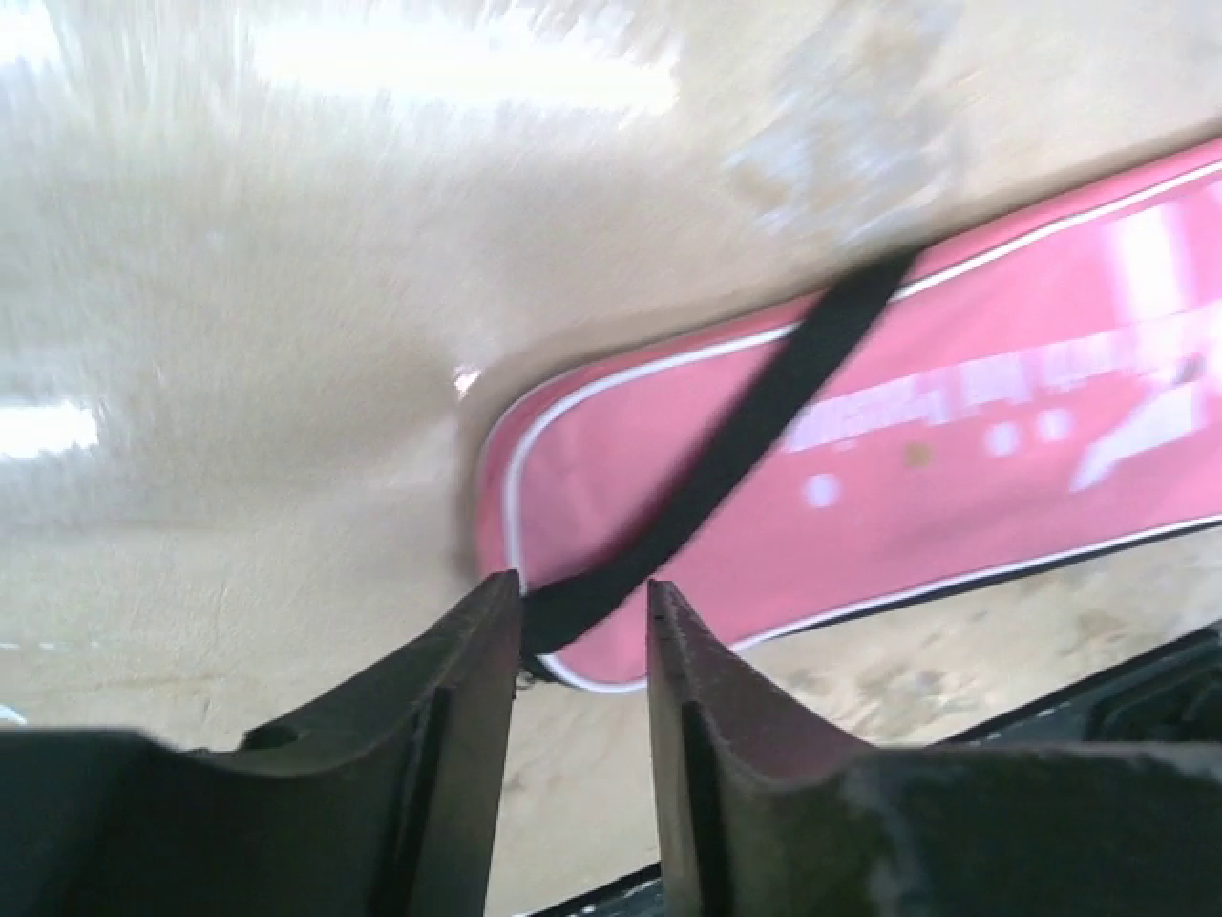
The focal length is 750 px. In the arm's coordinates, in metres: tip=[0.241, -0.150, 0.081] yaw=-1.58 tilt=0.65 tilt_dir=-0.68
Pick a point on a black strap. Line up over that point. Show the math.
Black strap: pixel (562, 610)
Going straight down, the gripper lands at: (504, 498)
Error right in the picture ≈ 0.012 m
Error up in the picture ≈ -0.031 m
Picture right, in the arm's axes = (cos(yaw), sin(yaw)) = (cos(-1.58), sin(-1.58)) = (-0.009, -1.000)
Picture up, in the arm's axes = (-sin(yaw), cos(yaw)) = (1.000, -0.009)
Move = error right * picture right + error up * picture up = 0.012 * (-0.009, -1.000) + (-0.031) * (1.000, -0.009) = (-0.031, -0.012) m
Goal = tip + move = (0.241, -0.150) + (-0.031, -0.012) = (0.210, -0.162) m
Length of the move = sqrt((-0.031)^2 + (-0.012)^2) = 0.033 m
Lined up before the move (within 0.02 m)? 0.033 >= 0.02, so no
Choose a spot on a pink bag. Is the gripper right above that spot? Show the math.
Pink bag: pixel (1016, 425)
Going straight down, the gripper lands at: (504, 498)
Error right in the picture ≈ 0.181 m
Error up in the picture ≈ 0.001 m
Picture right, in the arm's axes = (cos(yaw), sin(yaw)) = (cos(-1.58), sin(-1.58)) = (-0.009, -1.000)
Picture up, in the arm's axes = (-sin(yaw), cos(yaw)) = (1.000, -0.009)
Move = error right * picture right + error up * picture up = 0.181 * (-0.009, -1.000) + 0.001 * (1.000, -0.009) = (-0.001, -0.181) m
Goal = tip + move = (0.241, -0.150) + (-0.001, -0.181) = (0.240, -0.331) m
Length of the move = sqrt((-0.001)^2 + (-0.181)^2) = 0.181 m
Lined up (within 0.02 m)? 0.181 >= 0.02, so no
